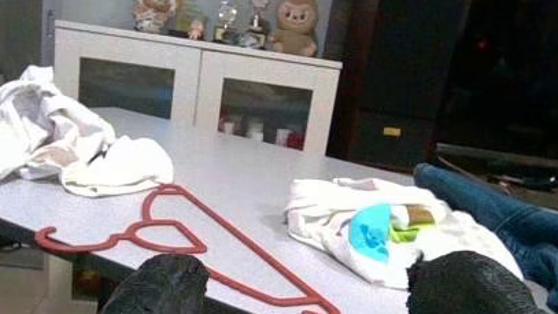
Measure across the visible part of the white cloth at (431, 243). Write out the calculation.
Actual size ≈ 23.6 cm
Edges: (286, 212), (514, 261)
Apparent size = √((514 - 286)² + (261 - 212)²) = 233 px
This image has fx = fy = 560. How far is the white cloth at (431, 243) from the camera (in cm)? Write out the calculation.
Distance = focal length · actual size / apparent size = 560 · 23.6 / 233 = 56.7 cm
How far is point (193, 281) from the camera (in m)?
0.102
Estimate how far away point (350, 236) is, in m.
0.542
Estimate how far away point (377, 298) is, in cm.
47.6
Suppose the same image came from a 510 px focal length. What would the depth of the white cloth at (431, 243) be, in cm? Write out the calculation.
Distance = focal length · actual size / apparent size = 510 · 23.6 / 233 = 51.7 cm
